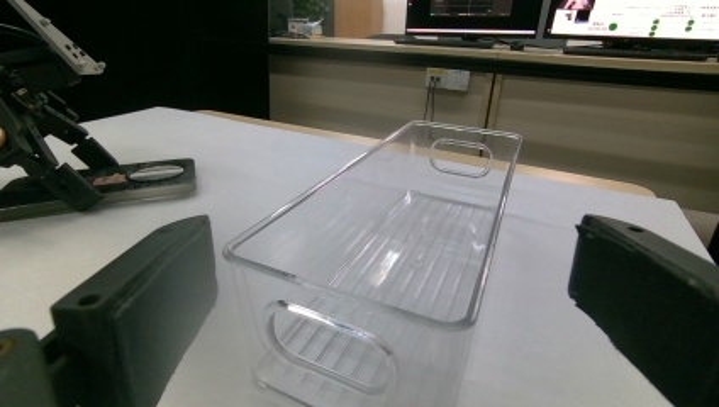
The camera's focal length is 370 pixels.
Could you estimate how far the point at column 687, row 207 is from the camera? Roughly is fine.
1281 millimetres
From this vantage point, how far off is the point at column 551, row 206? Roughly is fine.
355 millimetres
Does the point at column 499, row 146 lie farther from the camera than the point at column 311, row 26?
no
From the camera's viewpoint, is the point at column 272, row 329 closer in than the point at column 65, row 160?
yes
